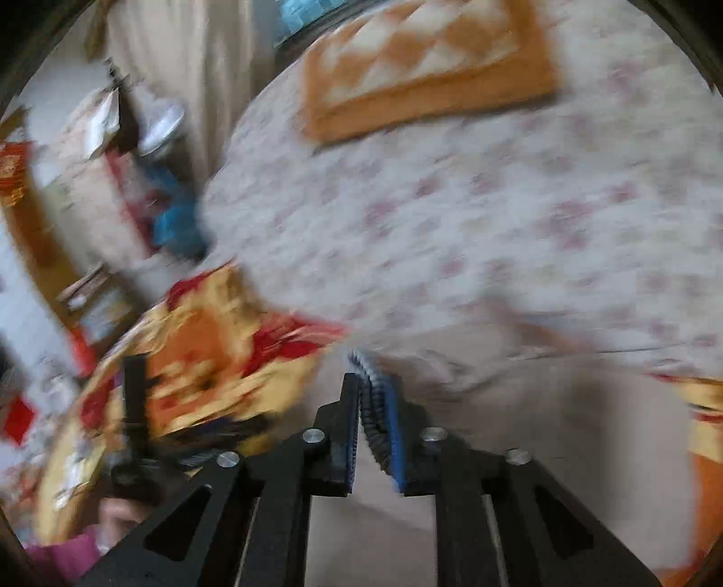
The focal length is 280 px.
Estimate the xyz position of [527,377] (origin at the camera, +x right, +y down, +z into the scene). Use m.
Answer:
(0.167, 0.071, 0.250)

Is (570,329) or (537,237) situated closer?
(570,329)

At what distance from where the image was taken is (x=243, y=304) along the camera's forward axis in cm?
55.8

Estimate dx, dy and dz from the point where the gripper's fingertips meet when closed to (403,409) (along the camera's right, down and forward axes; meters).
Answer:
(0.012, -0.001, -0.036)

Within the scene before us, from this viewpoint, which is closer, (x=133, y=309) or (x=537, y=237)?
(x=537, y=237)

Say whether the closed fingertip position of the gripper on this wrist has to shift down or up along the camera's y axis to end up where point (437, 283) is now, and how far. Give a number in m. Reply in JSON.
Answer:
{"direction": "up", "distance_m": 0.068}

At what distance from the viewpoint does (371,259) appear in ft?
1.306

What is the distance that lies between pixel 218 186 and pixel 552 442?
0.888 meters

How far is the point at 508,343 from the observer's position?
0.914 ft

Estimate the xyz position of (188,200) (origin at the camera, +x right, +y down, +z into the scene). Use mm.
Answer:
(-694, -421, 860)

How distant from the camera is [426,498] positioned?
0.656ft

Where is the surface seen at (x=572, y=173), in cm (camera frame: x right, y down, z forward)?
(23.9, -15.7, 22.8)

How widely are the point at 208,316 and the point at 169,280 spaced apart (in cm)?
94.6

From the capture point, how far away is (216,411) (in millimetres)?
383

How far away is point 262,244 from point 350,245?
9.75 inches

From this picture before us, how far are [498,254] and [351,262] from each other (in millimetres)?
219

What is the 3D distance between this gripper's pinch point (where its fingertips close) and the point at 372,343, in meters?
0.227

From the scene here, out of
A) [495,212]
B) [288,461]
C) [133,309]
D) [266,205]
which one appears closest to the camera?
[288,461]

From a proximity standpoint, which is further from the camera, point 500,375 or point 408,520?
point 500,375

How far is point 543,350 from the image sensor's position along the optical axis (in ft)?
0.863

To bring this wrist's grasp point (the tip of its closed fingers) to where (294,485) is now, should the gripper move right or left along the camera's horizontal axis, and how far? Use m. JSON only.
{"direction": "left", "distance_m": 0.020}

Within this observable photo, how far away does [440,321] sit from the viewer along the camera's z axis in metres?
0.347

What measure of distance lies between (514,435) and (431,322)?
0.601ft

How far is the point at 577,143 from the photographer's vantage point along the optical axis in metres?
0.206

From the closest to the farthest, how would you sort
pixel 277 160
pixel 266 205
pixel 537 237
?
pixel 537 237 → pixel 277 160 → pixel 266 205

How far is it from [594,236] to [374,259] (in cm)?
29.4

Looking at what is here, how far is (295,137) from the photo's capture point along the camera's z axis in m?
0.423
